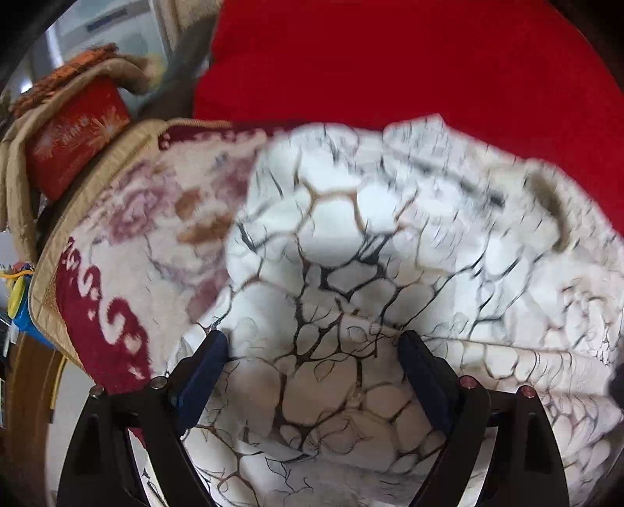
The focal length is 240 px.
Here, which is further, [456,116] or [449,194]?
[456,116]

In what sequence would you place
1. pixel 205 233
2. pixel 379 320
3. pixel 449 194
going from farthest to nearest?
pixel 205 233 > pixel 449 194 > pixel 379 320

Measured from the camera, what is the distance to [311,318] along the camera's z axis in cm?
11.7

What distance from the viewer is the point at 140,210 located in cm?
25.8

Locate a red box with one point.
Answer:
(74, 132)

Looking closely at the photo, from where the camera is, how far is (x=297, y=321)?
11.7 cm

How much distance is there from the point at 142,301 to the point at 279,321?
0.478 feet

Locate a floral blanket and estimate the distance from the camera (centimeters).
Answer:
(155, 218), 24.1 centimeters

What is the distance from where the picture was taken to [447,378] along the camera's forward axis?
71 mm

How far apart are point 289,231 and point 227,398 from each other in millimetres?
93

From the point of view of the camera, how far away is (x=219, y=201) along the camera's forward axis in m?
0.237

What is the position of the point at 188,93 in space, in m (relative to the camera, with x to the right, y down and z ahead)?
(-0.326, -0.465, 0.448)

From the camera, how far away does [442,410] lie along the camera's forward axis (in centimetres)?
6.2

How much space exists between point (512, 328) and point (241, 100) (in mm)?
553

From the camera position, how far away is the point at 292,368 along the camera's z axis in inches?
4.12

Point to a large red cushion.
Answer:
(390, 58)

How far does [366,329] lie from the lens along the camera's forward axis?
0.115 m

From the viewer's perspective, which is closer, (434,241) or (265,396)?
(265,396)

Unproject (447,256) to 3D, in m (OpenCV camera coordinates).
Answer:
(0.080, -0.007, 0.125)

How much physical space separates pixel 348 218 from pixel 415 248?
0.042m
